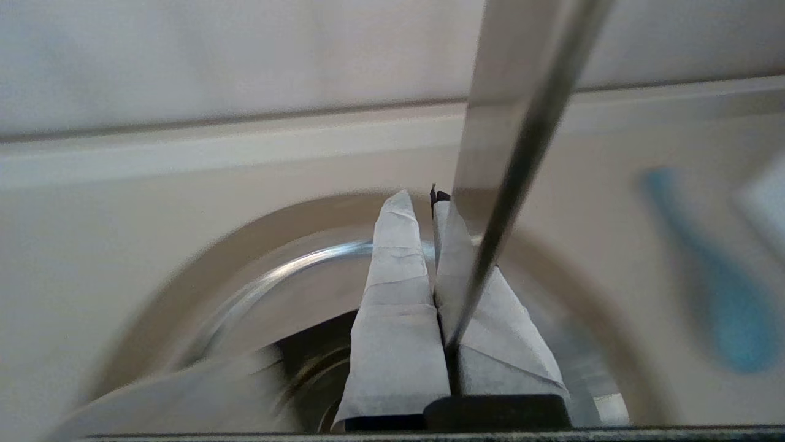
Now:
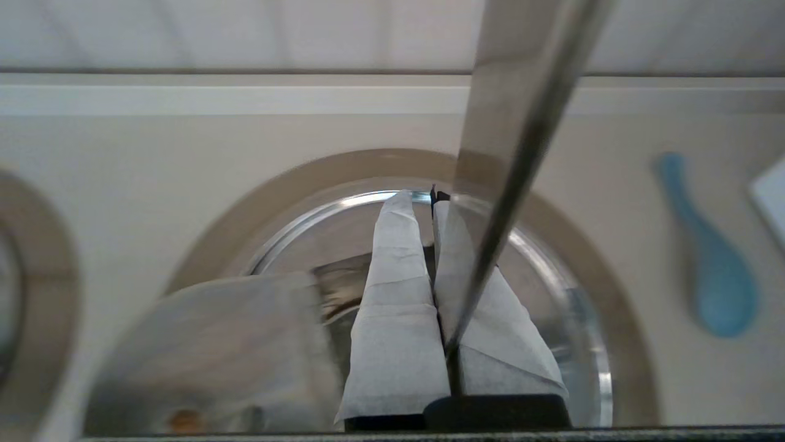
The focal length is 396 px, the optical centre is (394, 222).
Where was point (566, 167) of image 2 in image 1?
[543, 194]
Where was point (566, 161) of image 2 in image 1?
[542, 187]
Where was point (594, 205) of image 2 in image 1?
[579, 234]
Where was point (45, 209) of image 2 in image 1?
out of view
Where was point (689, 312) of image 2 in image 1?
[702, 347]
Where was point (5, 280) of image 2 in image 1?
out of view
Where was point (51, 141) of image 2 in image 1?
out of view
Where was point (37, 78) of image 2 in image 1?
out of view
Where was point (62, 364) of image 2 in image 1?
out of view
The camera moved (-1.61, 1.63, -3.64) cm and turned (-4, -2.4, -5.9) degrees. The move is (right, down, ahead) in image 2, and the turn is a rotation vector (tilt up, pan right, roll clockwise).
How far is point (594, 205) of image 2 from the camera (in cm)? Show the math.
Match in image 1: (579, 234)
Lens distortion: small
Corrected for the turn = (579, 234) rotated by (4, 2.4, 5.9) degrees = (598, 227)
Disparity in y = 227 - 205 = 22 px
Pixels from centre = 227 - 222 = 5 px
Depth = (focal length × move down - pixels from centre × move ahead) / disparity = (396 × 1.63 - 5 × (-3.64)) / 22 = (645.48 - (-18.2)) / 22 = 663.68 / 22 = 30.2 cm
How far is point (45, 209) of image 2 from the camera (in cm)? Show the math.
Match in image 1: out of view, so can't triangulate
Estimated depth ≈ 27.7 cm
